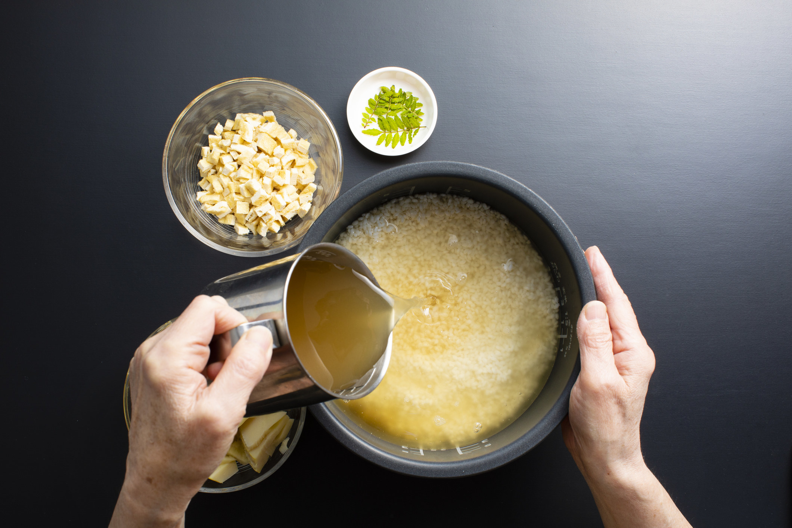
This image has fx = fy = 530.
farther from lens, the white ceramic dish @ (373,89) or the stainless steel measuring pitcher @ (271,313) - The white ceramic dish.
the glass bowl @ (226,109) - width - 15 cm.
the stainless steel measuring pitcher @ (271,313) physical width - 10 cm.
